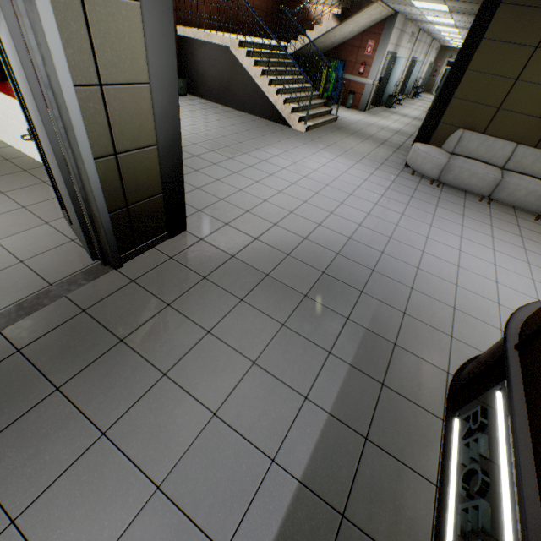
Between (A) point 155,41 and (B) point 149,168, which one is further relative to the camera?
(B) point 149,168

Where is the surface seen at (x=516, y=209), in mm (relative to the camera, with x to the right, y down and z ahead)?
(5401, -1348, 5949)

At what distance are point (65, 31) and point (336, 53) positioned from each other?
13241 millimetres

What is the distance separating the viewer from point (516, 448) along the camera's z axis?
132 centimetres

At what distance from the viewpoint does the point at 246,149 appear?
619cm

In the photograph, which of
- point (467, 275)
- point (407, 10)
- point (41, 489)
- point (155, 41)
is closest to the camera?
point (41, 489)

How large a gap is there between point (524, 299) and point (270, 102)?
7.92 m

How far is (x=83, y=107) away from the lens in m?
1.97

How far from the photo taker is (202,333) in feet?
7.95

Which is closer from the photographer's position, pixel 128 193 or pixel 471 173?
pixel 128 193

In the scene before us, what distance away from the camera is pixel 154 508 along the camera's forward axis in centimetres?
153

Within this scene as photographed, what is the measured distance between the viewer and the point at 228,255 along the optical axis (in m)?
3.28

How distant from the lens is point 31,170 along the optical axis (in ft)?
13.3

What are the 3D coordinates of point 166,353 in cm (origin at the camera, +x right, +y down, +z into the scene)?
(-86, 69, 223)

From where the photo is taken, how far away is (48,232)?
310 cm

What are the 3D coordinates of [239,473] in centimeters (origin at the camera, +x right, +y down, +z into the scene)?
(-19, 128, 171)

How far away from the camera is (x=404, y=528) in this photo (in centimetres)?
163

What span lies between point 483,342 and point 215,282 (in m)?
2.90

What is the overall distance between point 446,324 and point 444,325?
5 centimetres

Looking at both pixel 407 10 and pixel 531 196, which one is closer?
pixel 531 196

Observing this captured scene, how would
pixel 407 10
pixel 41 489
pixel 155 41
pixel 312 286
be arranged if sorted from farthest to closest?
pixel 407 10 > pixel 312 286 > pixel 155 41 > pixel 41 489

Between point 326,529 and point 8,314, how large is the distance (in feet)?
9.38

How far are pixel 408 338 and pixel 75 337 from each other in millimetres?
3045
